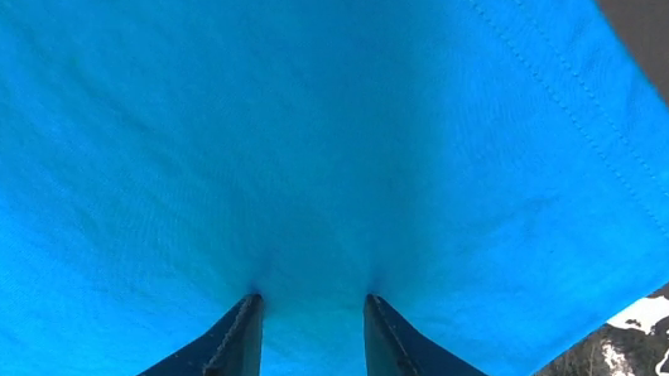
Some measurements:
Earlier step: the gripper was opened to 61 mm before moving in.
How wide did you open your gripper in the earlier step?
61 mm
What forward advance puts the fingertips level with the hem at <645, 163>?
Approx. 23 millimeters.
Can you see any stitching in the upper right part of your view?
Yes, lines of stitching run along the edge of the fabric there.
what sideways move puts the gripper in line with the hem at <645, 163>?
Right by 94 millimeters.
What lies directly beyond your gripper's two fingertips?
A blue cloth
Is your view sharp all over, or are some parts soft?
Somewhat soft and blurry in places
